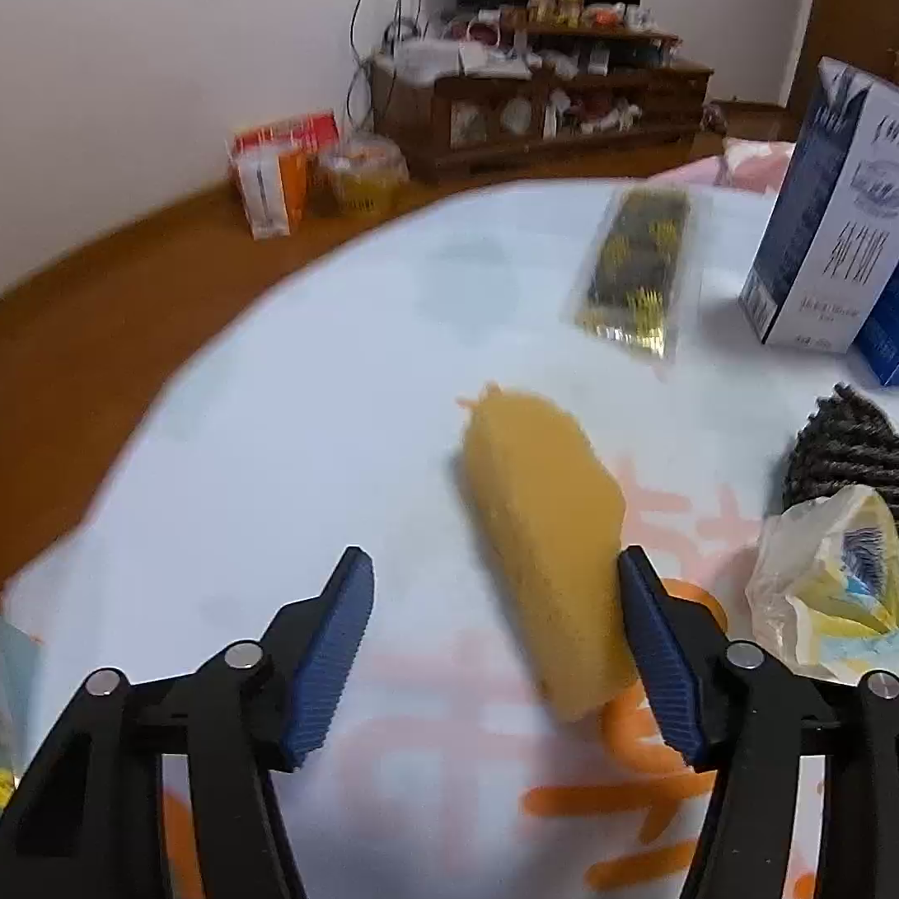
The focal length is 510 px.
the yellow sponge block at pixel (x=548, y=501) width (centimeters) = 3.2
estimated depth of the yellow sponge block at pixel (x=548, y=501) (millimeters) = 120
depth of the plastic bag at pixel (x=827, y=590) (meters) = 0.104
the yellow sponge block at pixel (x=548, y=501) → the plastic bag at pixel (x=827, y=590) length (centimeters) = 7.7
